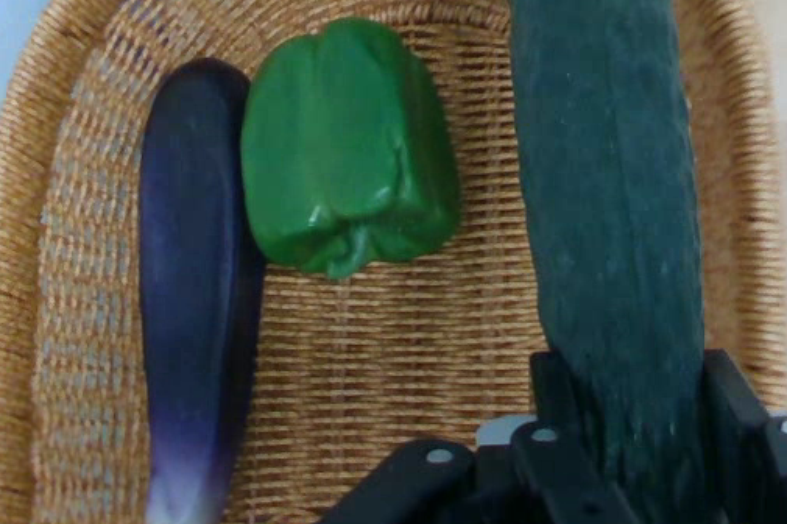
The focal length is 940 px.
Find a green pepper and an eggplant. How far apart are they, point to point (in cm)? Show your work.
Green pepper: at (346, 148), depth: about 32.2 cm
Eggplant: at (201, 258), depth: about 34.2 cm
Difference across the image: about 6.6 cm
Depth difference = 34.2 - 32.2 = 2.0 cm
Distance = sqrt(difference across the image^2 + depth difference^2) = sqrt(6.6^2 + 2.0^2) = 6.9 cm
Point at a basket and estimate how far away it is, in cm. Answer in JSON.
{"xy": [388, 356], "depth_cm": 35.6}
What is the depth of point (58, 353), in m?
0.349
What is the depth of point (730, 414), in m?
0.163
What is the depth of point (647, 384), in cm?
17.6
